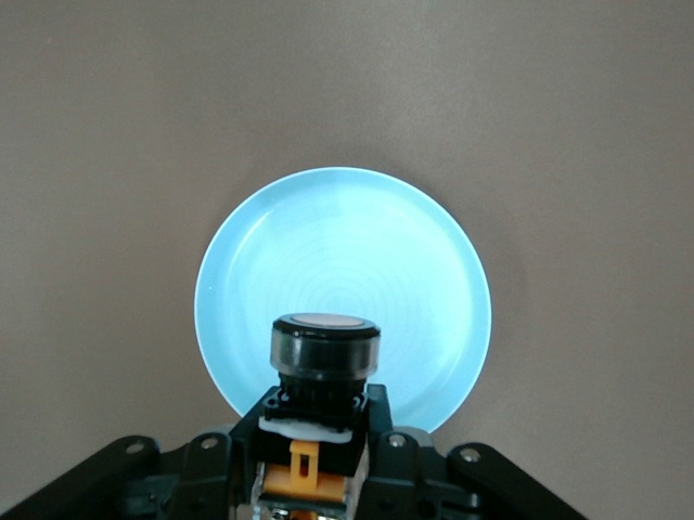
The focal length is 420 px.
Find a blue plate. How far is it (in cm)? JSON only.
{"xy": [338, 241], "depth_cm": 27.2}
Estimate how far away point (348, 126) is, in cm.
26.6
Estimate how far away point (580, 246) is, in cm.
26.2
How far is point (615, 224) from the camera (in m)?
0.26
